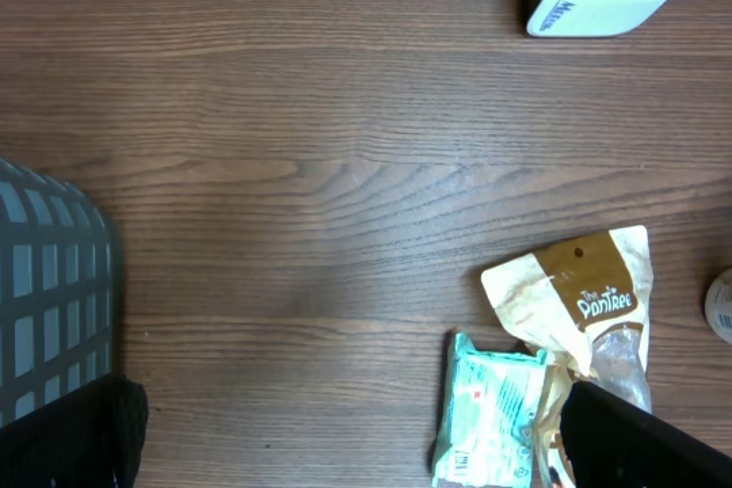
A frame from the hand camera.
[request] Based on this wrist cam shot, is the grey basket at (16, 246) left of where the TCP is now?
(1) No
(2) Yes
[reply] 2
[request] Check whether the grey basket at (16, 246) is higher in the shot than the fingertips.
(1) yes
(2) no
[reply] 1
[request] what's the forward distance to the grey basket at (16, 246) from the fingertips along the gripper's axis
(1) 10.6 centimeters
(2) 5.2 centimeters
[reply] 1
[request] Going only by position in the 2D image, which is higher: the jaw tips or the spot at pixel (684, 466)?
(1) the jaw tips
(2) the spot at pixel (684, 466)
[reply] 1
